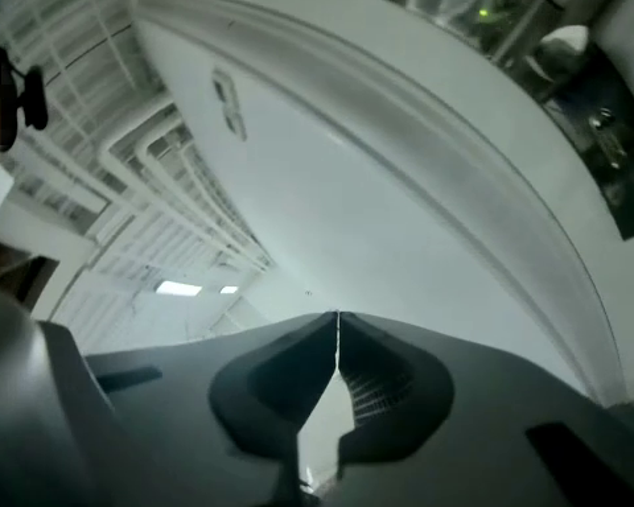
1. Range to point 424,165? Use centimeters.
19.2 centimeters
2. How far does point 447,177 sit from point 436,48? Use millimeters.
134 millimeters
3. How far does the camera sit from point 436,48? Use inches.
3.7 inches
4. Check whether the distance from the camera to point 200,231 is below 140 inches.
Yes
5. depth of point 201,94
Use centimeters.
49.1 centimeters
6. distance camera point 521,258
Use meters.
0.178 meters
